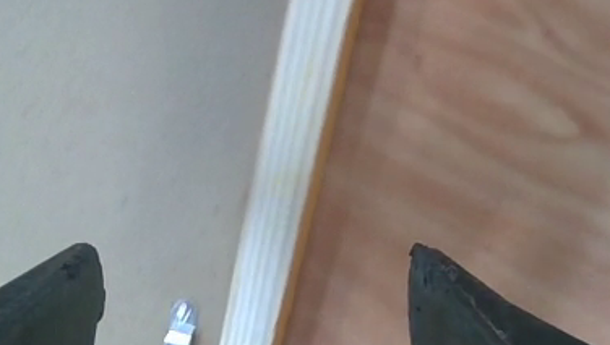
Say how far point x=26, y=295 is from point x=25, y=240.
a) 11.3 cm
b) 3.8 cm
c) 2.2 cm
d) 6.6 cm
a
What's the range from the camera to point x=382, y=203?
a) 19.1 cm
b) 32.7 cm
a
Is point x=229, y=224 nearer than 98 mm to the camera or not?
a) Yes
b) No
b
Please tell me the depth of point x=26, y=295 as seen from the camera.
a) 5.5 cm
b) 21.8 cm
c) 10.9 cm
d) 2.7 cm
c
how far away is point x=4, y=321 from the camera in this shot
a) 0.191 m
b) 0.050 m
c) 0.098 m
c
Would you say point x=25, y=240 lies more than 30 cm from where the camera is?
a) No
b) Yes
a
